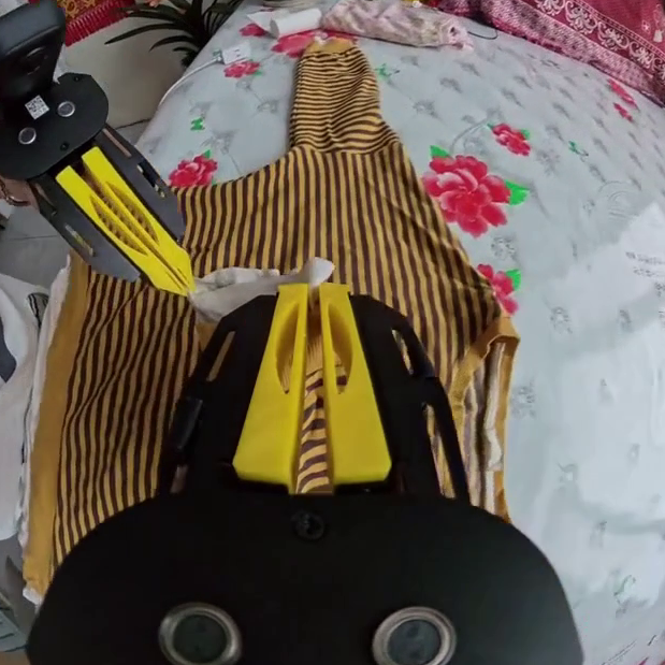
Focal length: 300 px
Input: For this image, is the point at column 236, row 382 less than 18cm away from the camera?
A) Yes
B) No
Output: A
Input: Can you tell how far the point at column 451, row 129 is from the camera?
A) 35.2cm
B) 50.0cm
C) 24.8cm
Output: A
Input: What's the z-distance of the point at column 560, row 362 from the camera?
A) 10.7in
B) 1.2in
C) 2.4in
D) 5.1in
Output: A
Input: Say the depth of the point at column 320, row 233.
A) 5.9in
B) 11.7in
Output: B
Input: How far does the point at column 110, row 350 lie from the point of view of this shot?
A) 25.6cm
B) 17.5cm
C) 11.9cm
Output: A
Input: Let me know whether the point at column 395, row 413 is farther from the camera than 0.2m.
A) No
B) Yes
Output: A
